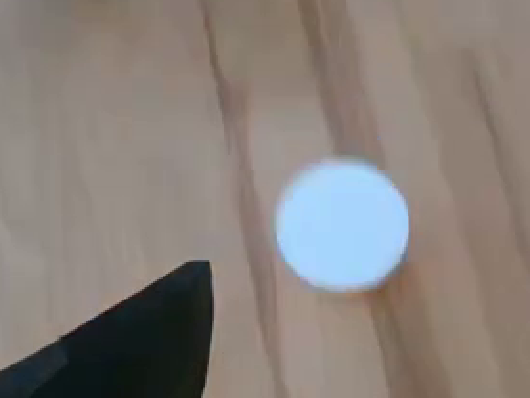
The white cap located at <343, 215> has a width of 4.5 centimeters.
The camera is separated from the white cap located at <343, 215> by 21.2 centimeters.
